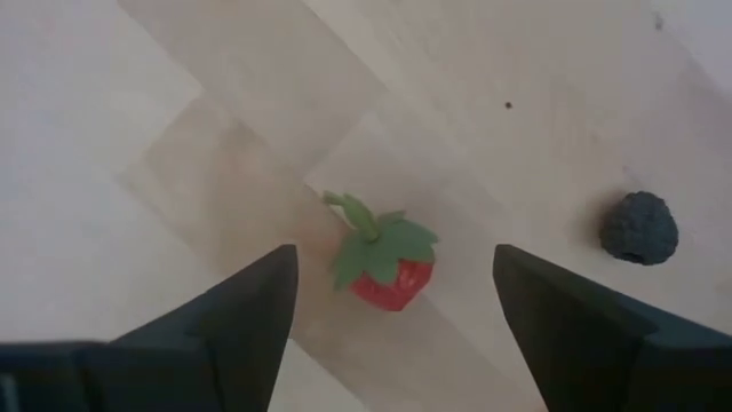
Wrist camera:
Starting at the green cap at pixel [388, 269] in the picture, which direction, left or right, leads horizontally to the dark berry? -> right
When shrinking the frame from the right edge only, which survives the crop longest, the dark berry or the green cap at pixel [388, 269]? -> the green cap
